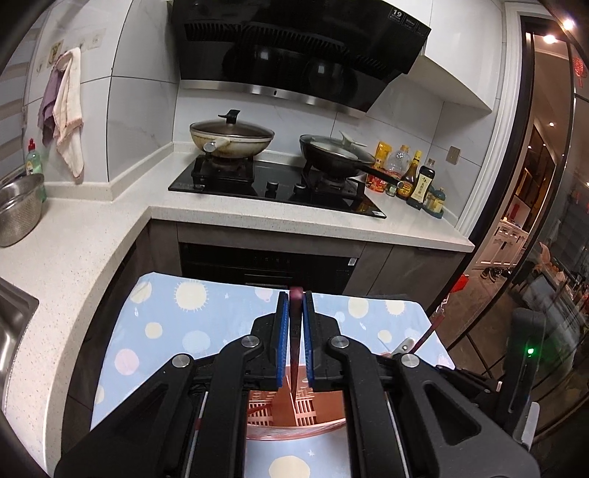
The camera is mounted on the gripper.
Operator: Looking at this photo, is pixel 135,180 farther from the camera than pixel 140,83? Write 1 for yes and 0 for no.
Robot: 1
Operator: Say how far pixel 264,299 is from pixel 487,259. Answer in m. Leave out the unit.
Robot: 3.398
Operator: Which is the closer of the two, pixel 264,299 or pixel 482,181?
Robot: pixel 264,299
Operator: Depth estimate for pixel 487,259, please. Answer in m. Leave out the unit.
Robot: 2.342
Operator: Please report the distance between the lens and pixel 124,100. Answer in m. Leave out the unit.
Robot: 0.414
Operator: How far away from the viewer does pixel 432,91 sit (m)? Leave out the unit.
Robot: 0.916
